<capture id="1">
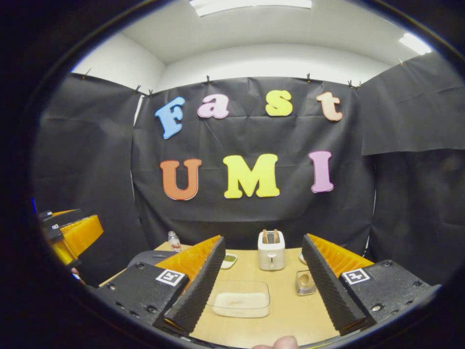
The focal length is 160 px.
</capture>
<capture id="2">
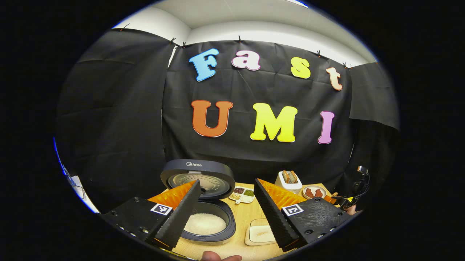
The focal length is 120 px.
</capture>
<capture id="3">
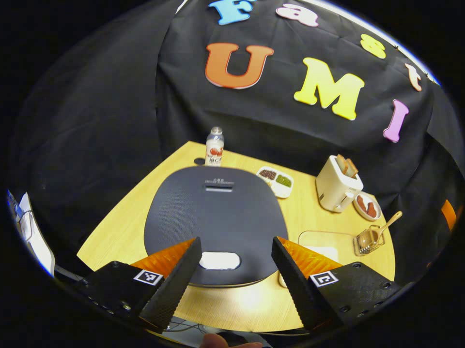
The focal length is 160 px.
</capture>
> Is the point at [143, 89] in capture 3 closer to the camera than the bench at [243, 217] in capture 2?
no
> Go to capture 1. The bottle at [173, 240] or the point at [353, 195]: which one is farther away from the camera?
point at [353, 195]
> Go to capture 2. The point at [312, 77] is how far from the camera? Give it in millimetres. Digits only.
655
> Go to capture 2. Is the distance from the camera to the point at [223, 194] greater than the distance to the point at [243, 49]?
no
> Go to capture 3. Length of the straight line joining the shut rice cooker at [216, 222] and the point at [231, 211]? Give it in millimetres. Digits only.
31
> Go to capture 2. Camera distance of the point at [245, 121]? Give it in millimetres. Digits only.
790
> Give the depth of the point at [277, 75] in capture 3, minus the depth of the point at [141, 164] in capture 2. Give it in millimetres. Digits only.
-108
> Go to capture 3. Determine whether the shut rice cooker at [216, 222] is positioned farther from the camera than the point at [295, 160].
no
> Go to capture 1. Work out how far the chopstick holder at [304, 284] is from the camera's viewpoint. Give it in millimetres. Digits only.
378
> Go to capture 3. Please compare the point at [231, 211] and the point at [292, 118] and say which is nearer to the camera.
point at [231, 211]
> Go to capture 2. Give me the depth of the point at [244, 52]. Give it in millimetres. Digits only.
707
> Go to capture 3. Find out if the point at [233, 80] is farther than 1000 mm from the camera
no
